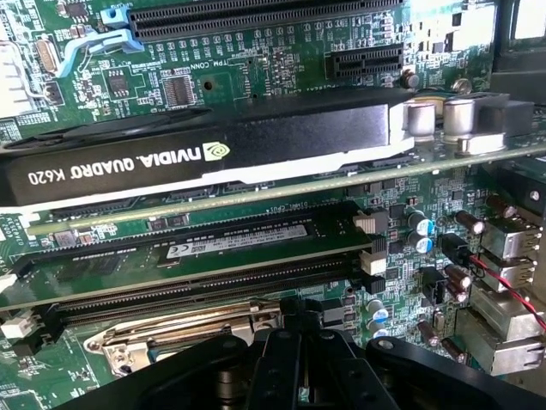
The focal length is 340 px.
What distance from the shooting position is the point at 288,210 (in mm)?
148

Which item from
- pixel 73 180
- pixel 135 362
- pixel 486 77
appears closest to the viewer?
pixel 73 180

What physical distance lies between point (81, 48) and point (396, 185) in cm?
13.2

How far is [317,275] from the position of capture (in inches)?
6.13

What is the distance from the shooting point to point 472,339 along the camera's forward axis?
172mm

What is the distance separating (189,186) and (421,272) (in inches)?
5.61

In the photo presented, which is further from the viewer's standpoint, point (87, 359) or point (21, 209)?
point (87, 359)

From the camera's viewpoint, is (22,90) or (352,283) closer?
(22,90)

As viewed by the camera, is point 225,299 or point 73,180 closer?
point 73,180

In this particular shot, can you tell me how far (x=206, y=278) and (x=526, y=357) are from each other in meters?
0.15

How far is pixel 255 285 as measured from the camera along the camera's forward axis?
154 mm

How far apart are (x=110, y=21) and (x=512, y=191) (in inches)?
6.94

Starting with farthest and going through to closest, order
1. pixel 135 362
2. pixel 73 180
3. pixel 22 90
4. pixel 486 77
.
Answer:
pixel 135 362, pixel 486 77, pixel 22 90, pixel 73 180

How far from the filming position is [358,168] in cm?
7.0

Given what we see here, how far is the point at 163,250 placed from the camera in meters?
0.13

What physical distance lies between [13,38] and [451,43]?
156 mm

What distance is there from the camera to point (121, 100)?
0.404ft

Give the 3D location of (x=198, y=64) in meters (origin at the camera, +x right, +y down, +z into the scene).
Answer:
(-0.027, -0.051, 0.122)

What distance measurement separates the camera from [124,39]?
4.02 inches

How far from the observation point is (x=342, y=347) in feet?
0.33

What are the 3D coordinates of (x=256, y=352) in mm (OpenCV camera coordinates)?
(-5, 46, 104)

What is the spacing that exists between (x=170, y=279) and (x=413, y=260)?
11.5 centimetres

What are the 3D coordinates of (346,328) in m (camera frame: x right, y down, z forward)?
(0.038, 0.065, 0.175)
